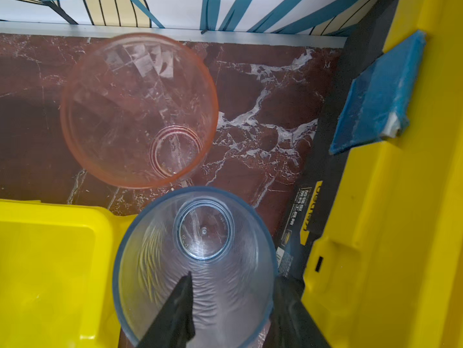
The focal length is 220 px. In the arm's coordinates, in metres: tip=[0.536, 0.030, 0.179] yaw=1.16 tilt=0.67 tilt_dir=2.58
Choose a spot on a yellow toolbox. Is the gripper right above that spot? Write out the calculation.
Yellow toolbox: at (428, 284)
Where the gripper would land: (213, 238)
Gap right in the image ≈ 0.071 m
Gap up in the image ≈ 0.005 m (as if seen from straight overhead; perspective puts the point's pixel below the landing spot)
Image right, in the arm's axes = (cos(yaw), sin(yaw)) = (cos(1.16), sin(1.16)) = (0.399, 0.917)
Image up, in the arm's axes = (-sin(yaw), cos(yaw)) = (-0.917, 0.399)
Move = gap right × image right + gap up × image up = 0.071 × (0.399, 0.917) + 0.005 × (-0.917, 0.399) = (0.024, 0.067) m
Target = tip + move = (0.536, 0.030) + (0.024, 0.067) = (0.560, 0.097) m
Length of the move = √(0.024² + 0.067²) = 0.071 m
Lined up (within 0.02 m)? 0.071 ≥ 0.02, so no
